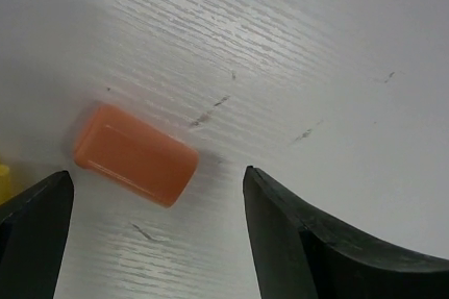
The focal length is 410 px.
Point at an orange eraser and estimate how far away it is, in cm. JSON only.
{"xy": [135, 155], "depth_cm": 14.3}
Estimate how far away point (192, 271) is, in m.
0.17
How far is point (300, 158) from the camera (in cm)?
16.9
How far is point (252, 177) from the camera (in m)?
0.14
